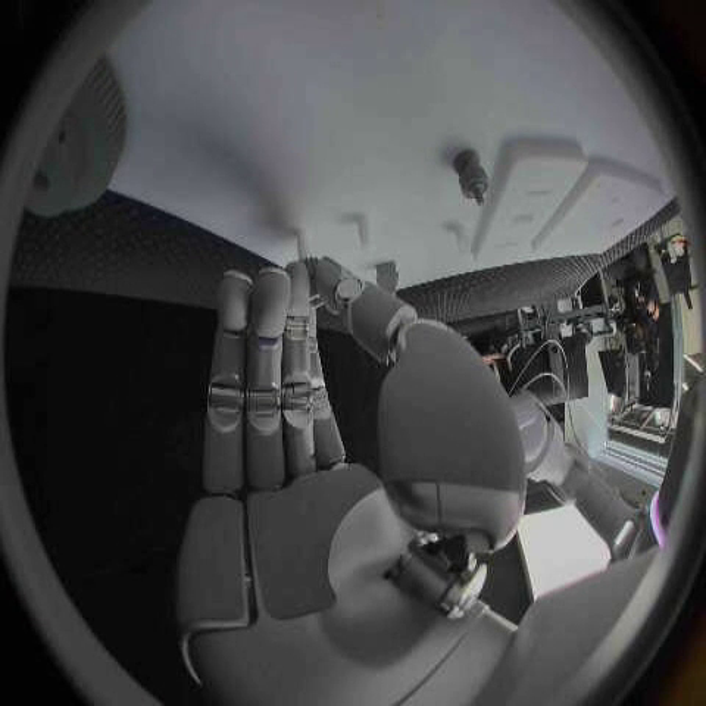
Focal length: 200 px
Could you figure out which of the spot at pixel x=414, y=193 and the spot at pixel x=239, y=166 is farther away? -> spot at pixel x=414, y=193
Could you figure out which of the spot at pixel x=275, y=253 and the small peg at x=471, y=175 is farther away? -> spot at pixel x=275, y=253
Could you figure out which of the spot at pixel x=386, y=240 and the spot at pixel x=434, y=287 is farther away? -> spot at pixel x=434, y=287
what depth is the spot at pixel x=494, y=165 at
Use m. -> 0.068
The spot at pixel x=219, y=199 — depth, in m? -> 0.077
